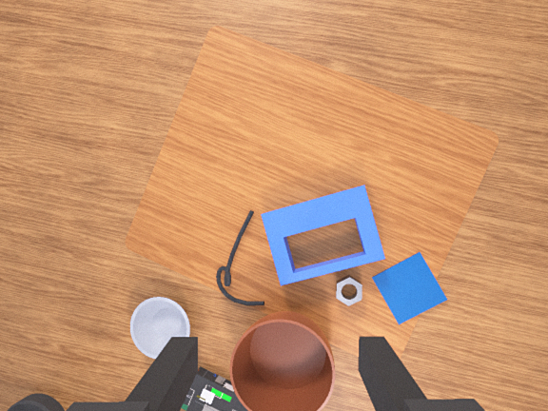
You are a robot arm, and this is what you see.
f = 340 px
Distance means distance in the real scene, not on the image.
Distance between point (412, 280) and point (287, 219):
17.9 centimeters
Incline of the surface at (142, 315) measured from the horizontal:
50°
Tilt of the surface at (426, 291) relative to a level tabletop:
0°
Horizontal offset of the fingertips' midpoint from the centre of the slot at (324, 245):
2.4 centimeters
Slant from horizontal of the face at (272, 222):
0°
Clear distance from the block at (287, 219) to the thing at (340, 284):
1.3 centimeters
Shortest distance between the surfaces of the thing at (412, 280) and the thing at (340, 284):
1.5 centimeters
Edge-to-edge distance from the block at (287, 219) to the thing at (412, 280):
1.9 centimeters
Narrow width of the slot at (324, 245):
4.7 centimeters
